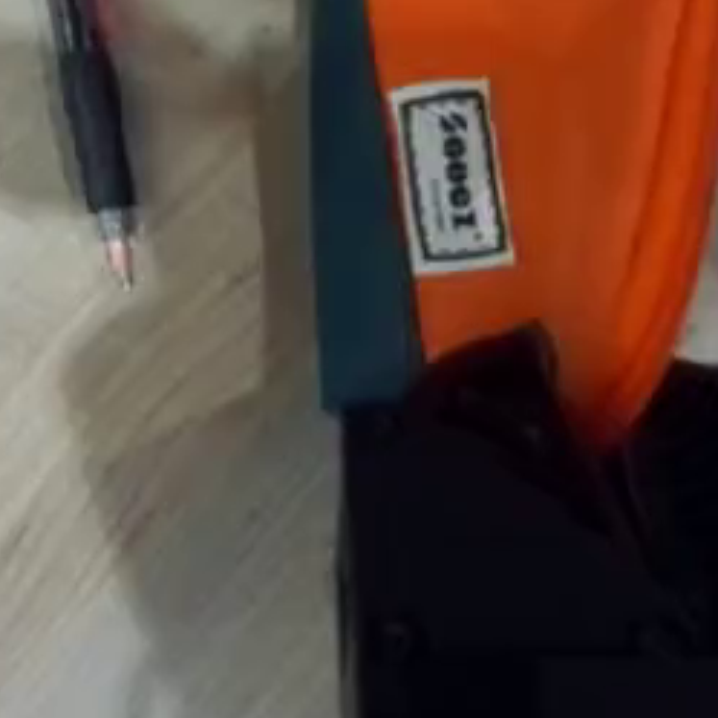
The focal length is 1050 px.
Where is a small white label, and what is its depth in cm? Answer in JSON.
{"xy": [439, 111], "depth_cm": 19.0}
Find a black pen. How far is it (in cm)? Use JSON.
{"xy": [102, 148], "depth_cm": 22.2}
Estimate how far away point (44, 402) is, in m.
0.230
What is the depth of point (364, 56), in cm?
20.3
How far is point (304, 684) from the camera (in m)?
0.248
